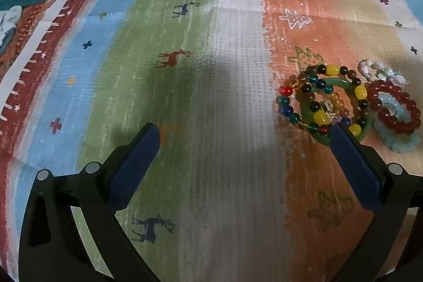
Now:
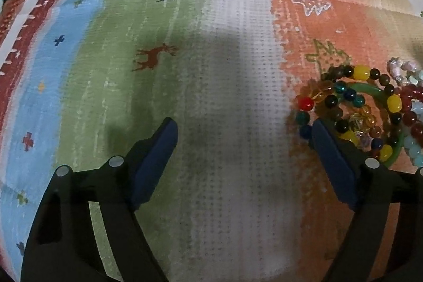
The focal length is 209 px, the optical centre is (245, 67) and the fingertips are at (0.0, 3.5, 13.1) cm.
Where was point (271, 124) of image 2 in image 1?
[261, 105]
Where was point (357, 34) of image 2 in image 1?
[330, 41]
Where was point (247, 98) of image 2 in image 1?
[243, 87]
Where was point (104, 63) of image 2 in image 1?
[132, 63]
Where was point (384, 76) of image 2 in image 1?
[351, 71]
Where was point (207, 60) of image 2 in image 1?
[214, 61]
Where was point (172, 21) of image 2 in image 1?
[186, 33]
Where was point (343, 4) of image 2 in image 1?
[321, 19]
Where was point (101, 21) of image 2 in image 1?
[126, 30]
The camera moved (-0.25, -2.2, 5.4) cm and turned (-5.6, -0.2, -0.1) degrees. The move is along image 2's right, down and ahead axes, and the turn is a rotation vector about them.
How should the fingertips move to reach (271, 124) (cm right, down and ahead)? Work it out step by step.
Same point in image 1: (261, 105)
Lens distortion: small
With the camera's turn undone = (261, 105) rotated by (5.6, 0.2, 0.1) degrees = (261, 84)
Parallax in y = 84 - 124 = -40 px
Pixels from centre = 84 - 67 = 17 px
Depth = (focal length * move down - pixels from centre * move ahead) / parallax = (209 * (-2.2) - 17 * 5.4) / (-40) = (-459.8 - 91.8) / (-40) = -551.6 / (-40) = 13.8 cm
Right of the camera: about 1.8 cm
Down from the camera: about 3.9 cm
Offset = (right, down, depth) - fingertips = (1.8, 3.9, 13.8) - (0.0, 3.5, 13.1) = (1.8, 0.4, 0.7) cm
Between the fingers? maybe
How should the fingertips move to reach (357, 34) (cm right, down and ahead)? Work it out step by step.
Same point in image 1: (330, 41)
Lens distortion: too large to triangulate
Depth: about 18.3 cm
Right of the camera: about 11.0 cm
Down from the camera: about -3.2 cm
Offset = (right, down, depth) - fingertips = (11.0, -3.2, 18.3) - (0.0, 3.5, 13.1) = (11.0, -6.7, 5.2) cm
Between the fingers? no
